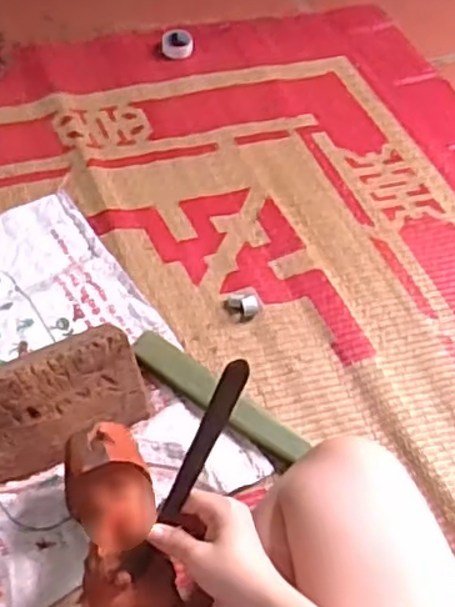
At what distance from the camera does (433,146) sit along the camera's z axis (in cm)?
108.5

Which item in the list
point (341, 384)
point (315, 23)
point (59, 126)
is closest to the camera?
point (341, 384)

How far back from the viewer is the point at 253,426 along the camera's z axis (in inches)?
32.05

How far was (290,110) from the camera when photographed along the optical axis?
1.132 metres

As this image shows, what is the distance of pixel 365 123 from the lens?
1121 millimetres

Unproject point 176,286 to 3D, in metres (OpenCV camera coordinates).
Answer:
(-0.064, -0.021, 0.923)

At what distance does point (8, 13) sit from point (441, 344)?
85.6 centimetres

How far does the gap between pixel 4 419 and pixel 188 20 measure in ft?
2.511

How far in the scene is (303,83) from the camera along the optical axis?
1.157 metres

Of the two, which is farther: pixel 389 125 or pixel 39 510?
pixel 389 125

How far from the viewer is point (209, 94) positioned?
113.4 cm

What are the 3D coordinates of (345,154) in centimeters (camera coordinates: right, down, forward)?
(16.9, -21.3, 108.0)

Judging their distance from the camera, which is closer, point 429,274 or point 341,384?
point 341,384

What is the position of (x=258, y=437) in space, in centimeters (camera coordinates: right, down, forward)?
(3.4, 14.9, 80.8)

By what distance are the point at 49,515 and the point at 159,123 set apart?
1.977 feet

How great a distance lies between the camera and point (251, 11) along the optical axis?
4.134 ft

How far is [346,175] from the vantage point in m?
1.059

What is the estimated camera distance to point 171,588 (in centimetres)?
60.2

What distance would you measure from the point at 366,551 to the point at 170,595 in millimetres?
168

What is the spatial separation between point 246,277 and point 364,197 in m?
0.222

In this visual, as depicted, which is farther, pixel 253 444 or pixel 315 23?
pixel 315 23

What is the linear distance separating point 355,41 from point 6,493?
0.878 m

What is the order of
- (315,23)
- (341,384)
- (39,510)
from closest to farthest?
(39,510) < (341,384) < (315,23)
